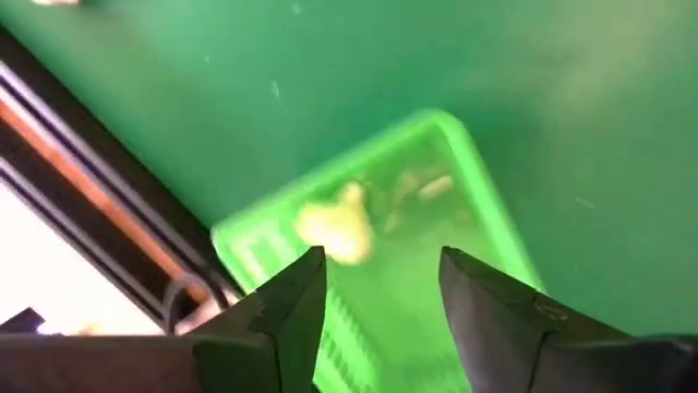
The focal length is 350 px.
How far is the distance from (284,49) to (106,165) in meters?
0.127

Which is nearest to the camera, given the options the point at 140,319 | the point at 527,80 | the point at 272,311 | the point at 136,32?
the point at 272,311

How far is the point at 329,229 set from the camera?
178 millimetres

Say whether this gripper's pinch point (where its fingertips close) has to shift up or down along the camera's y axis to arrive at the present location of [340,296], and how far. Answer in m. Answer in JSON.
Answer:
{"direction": "down", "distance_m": 0.040}

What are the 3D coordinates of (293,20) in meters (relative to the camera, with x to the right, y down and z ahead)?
(-0.028, -0.087, 0.171)

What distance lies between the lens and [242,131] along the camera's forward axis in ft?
0.646

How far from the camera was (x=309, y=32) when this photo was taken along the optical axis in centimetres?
17.1

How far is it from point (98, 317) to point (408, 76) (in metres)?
0.288

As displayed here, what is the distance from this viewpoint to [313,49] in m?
0.174

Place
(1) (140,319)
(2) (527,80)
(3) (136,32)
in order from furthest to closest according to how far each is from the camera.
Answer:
(1) (140,319)
(3) (136,32)
(2) (527,80)

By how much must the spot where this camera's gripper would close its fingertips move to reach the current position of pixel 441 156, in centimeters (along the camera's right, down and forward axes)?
(3.5, -4.1, 6.8)

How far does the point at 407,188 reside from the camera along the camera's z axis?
187mm

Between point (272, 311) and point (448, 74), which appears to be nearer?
point (272, 311)

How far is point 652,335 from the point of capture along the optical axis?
194mm

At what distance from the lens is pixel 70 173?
0.226 metres

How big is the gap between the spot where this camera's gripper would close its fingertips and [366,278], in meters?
0.106

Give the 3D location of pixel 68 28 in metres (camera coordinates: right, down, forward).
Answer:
(-0.158, -0.095, 0.194)

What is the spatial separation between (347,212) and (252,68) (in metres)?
0.090

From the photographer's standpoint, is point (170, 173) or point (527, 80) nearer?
point (527, 80)

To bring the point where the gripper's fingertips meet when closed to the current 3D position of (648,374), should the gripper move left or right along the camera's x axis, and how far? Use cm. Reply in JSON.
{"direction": "right", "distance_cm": 2.3}

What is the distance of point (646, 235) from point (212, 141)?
0.771 feet

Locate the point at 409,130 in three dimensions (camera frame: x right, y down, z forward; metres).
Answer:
(0.027, -0.033, 0.168)

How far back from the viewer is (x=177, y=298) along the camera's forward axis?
0.750 feet

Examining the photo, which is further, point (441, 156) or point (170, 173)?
point (170, 173)

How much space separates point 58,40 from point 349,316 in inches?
9.13

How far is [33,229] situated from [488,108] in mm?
308

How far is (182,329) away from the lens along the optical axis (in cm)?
22.7
